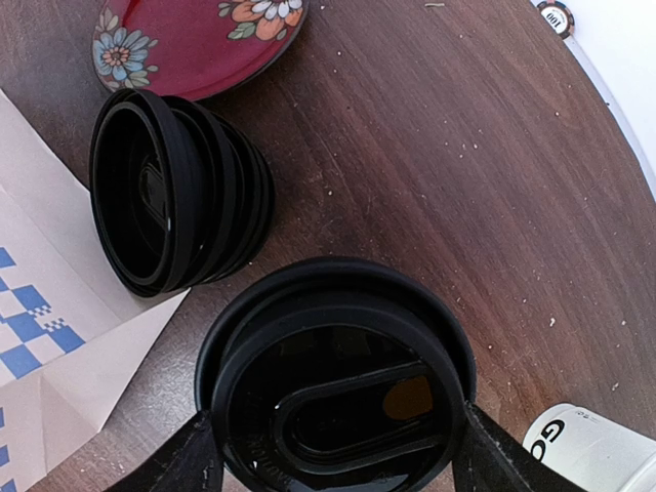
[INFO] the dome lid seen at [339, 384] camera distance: 8.6 centimeters
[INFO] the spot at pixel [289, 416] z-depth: 8.6 centimeters
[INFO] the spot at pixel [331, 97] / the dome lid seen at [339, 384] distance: 17.5 centimeters
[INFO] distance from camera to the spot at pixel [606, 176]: 21.4 centimeters
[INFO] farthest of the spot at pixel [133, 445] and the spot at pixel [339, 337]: the spot at pixel [133, 445]
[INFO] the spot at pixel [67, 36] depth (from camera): 19.5 centimeters
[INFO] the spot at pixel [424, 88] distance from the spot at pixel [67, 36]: 29.2 centimeters
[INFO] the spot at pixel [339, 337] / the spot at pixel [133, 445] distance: 23.1 centimeters
